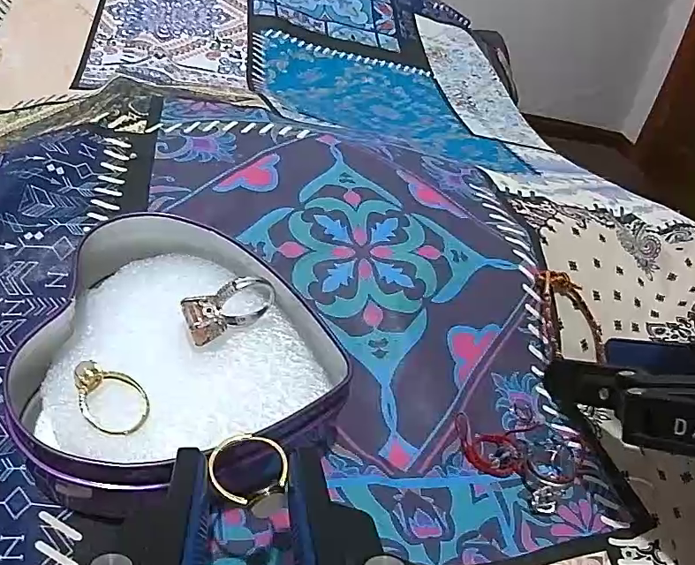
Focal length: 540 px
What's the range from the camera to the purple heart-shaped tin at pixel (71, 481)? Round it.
0.12 m
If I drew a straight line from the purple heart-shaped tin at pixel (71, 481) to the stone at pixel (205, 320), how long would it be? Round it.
0.06 m
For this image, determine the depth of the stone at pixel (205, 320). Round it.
0.16 m
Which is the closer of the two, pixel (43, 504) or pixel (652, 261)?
Pixel (43, 504)
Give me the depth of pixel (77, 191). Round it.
0.22 m
